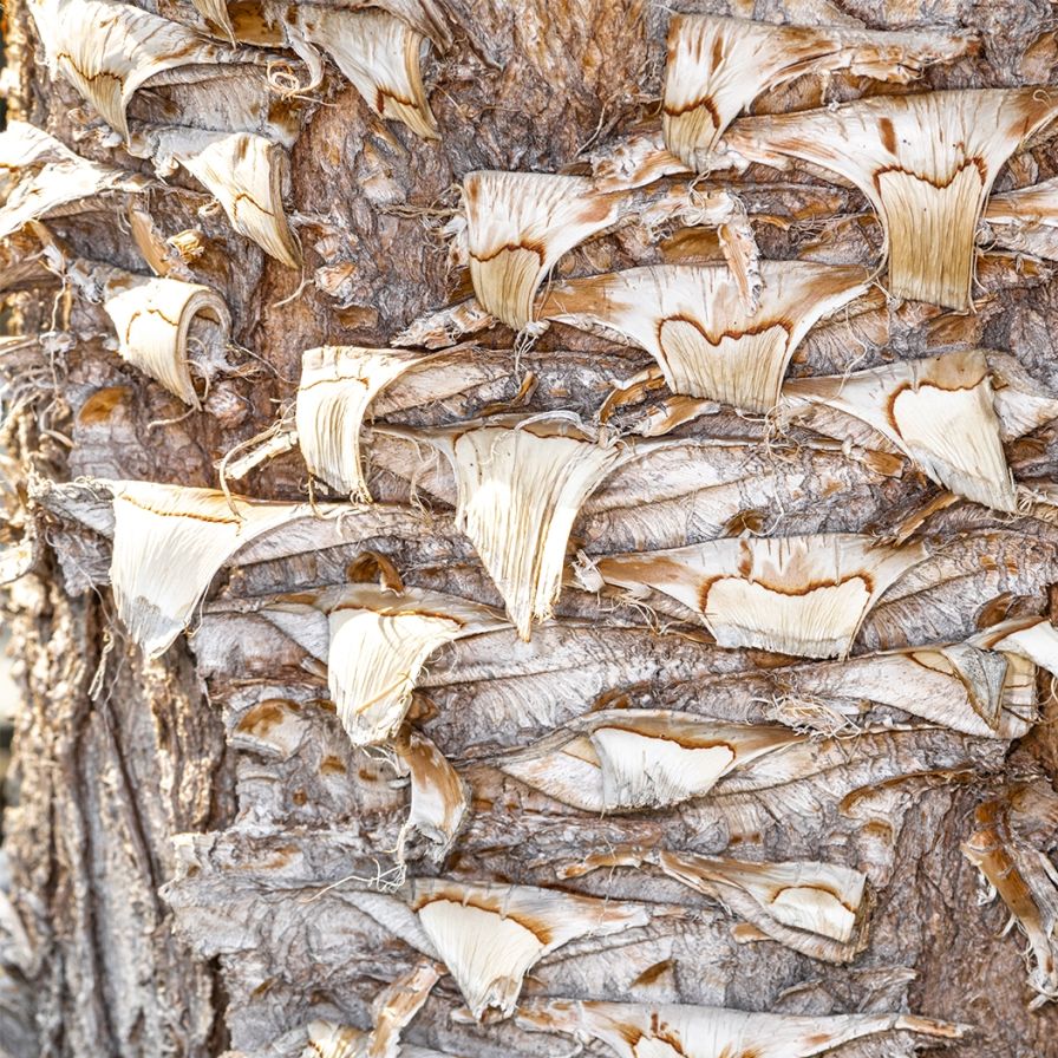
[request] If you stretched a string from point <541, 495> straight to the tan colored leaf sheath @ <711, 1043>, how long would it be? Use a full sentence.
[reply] The direct distance between point <541, 495> and the tan colored leaf sheath @ <711, 1043> works out to 138 mm.
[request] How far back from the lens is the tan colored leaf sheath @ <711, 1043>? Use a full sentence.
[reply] The camera sees the tan colored leaf sheath @ <711, 1043> at a depth of 450 mm.
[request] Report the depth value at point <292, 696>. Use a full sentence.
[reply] Measured from the camera, point <292, 696> is 460 mm away.
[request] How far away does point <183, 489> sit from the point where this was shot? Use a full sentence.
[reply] By my estimate, point <183, 489> is 456 mm from the camera.
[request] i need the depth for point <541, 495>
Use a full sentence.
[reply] The scene depth at point <541, 495> is 420 mm.
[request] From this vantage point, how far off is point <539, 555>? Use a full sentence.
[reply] Point <539, 555> is at a depth of 420 mm.
